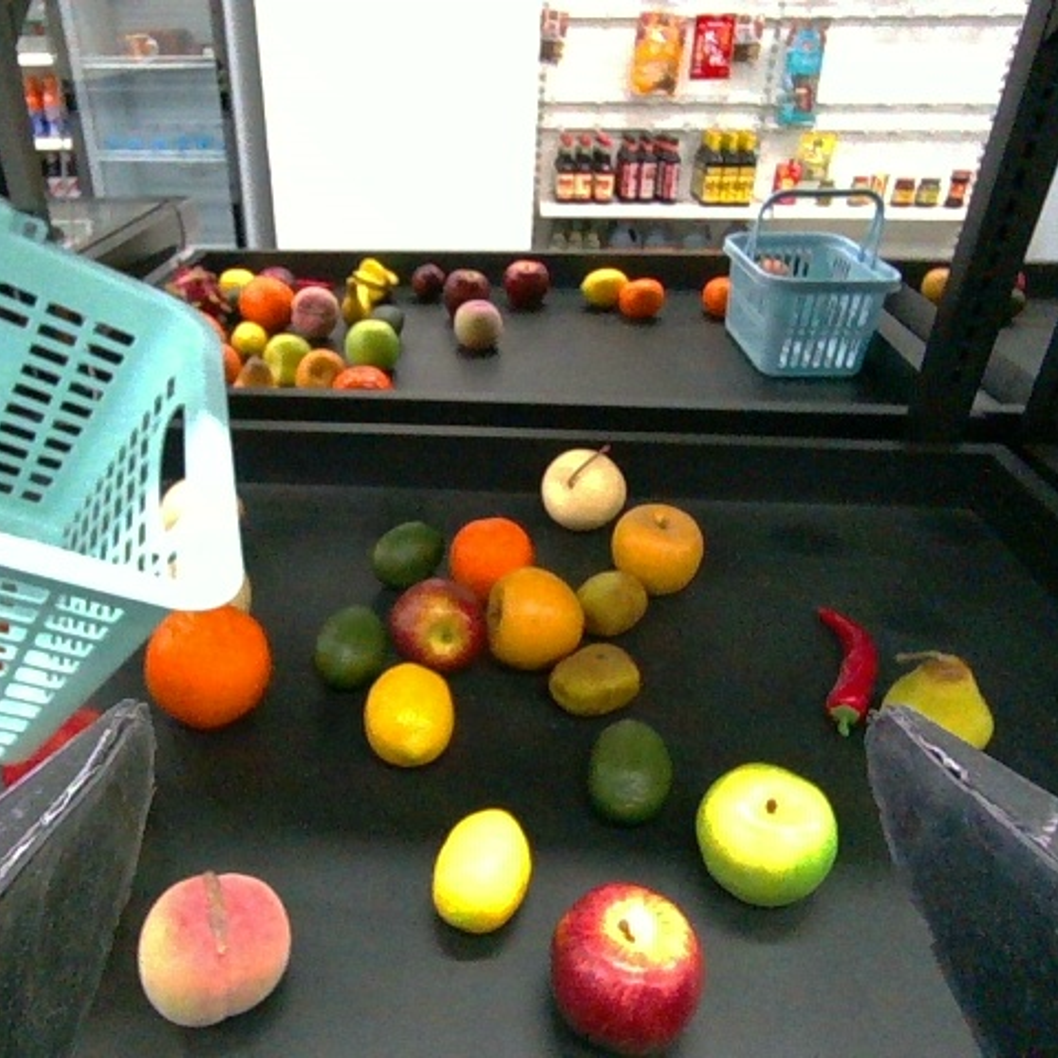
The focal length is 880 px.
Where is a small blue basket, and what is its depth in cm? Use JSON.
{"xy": [810, 305], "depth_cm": 130.1}
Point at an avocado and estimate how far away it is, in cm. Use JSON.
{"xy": [627, 770], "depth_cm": 60.5}
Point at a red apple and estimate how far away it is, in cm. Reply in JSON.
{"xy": [627, 966], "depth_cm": 45.6}
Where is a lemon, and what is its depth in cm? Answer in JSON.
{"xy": [483, 869], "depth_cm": 53.5}
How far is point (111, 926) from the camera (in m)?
0.090
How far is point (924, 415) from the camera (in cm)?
100.6
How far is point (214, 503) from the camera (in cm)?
44.9
